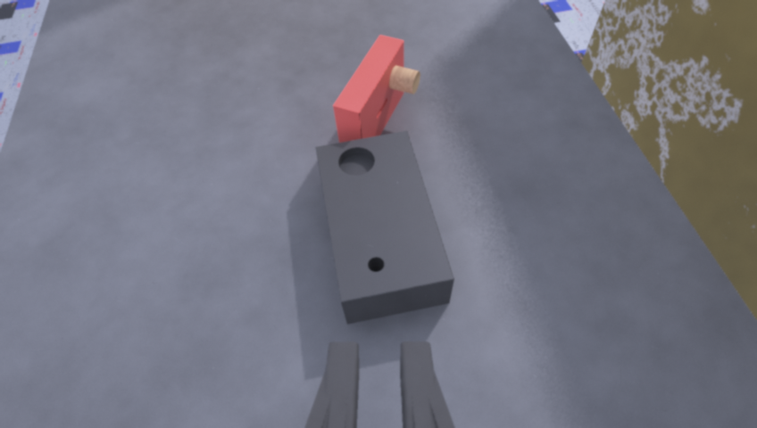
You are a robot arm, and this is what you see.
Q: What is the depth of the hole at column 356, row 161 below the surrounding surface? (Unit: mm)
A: 9
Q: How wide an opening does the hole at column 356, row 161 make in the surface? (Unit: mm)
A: 28
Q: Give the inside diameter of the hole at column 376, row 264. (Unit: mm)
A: 11
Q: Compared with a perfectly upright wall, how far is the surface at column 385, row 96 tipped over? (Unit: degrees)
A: 1
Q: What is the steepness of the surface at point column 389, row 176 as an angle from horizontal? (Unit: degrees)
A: 0
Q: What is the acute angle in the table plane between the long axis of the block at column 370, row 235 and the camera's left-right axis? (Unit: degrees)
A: 79
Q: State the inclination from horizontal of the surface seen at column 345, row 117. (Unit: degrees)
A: 90
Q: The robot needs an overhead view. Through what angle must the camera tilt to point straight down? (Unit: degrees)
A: 34
